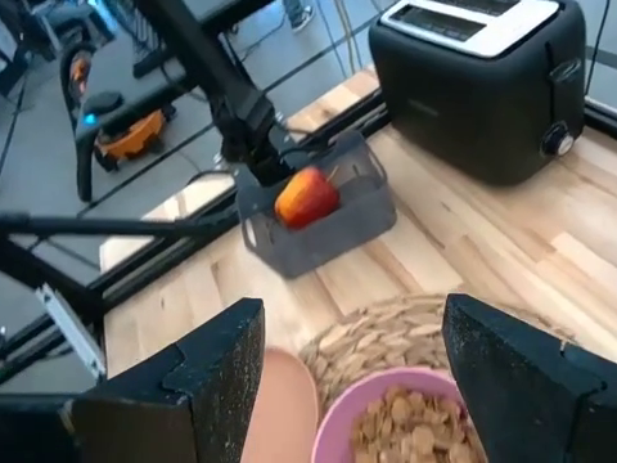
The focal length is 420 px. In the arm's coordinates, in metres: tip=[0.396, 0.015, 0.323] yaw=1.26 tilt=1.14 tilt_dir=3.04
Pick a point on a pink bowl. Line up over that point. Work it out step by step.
Pink bowl: at (418, 378)
Where the gripper would land: below the image
Gap right in the image ≈ -0.034 m
Gap up in the image ≈ 0.086 m
Image right, in the arm's axes = (cos(yaw), sin(yaw)) = (cos(1.26), sin(1.26)) = (0.306, 0.952)
Image up, in the arm's axes = (-sin(yaw), cos(yaw)) = (-0.952, 0.306)
Move = gap right × image right + gap up × image up = -0.034 × (0.306, 0.952) + 0.086 × (-0.952, 0.306) = (-0.092, -0.006) m
New position = tip + move = (0.396, 0.015) + (-0.092, -0.006) = (0.304, 0.009) m
Distance to move = √((-0.092)² + (-0.006)²) = 0.092 m
Lined up already (within 0.02 m)? 0.092 ≥ 0.02, so no
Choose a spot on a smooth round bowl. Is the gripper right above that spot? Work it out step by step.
Smooth round bowl: at (287, 404)
Where the gripper would land: below the image
Gap right in the image ≈ -0.187 m
Gap up in the image ≈ 0.105 m
Image right, in the arm's axes = (cos(yaw), sin(yaw)) = (cos(1.26), sin(1.26)) = (0.306, 0.952)
Image up, in the arm's axes = (-sin(yaw), cos(yaw)) = (-0.952, 0.306)
Move = gap right × image right + gap up × image up = -0.187 × (0.306, 0.952) + 0.105 × (-0.952, 0.306) = (-0.157, -0.146) m
New position = tip + move = (0.396, 0.015) + (-0.157, -0.146) = (0.239, -0.131) m
Distance to move = √((-0.157)² + (-0.146)²) = 0.214 m
Lined up (within 0.02 m)? 0.214 ≥ 0.02, so no
